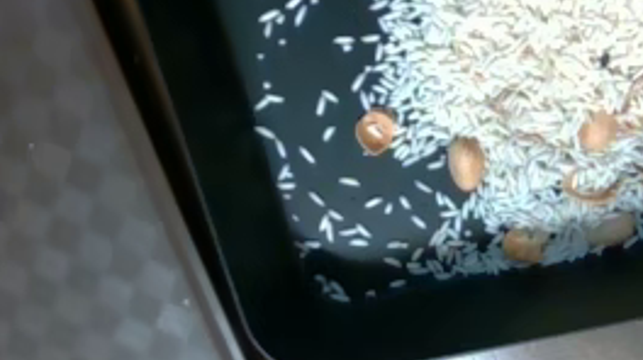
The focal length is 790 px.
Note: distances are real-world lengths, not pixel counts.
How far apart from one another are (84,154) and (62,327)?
6.9 centimetres

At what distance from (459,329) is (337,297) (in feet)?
0.158

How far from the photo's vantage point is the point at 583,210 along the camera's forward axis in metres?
0.257

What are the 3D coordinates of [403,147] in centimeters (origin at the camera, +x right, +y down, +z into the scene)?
(2.8, -1.1, 26.4)

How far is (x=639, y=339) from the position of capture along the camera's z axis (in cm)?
26.9

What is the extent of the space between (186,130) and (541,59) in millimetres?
113

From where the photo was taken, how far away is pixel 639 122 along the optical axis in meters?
0.246

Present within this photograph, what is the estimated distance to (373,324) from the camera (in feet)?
0.896

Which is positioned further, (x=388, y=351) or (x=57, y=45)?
(x=57, y=45)

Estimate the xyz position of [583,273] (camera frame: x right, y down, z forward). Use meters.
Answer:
(0.089, 0.032, 0.258)

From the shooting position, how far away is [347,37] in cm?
25.9

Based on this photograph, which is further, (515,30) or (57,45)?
(57,45)

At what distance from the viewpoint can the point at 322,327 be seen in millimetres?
276

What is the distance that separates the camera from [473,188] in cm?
26.2

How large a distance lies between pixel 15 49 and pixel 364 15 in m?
0.120

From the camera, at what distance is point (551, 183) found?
10.09 inches

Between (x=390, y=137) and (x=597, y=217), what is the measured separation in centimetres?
7.4

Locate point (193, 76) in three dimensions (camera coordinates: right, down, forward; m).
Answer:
(-0.039, -0.032, 0.255)

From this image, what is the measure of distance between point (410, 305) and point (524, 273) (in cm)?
4.1

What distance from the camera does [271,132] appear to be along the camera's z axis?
0.273 meters
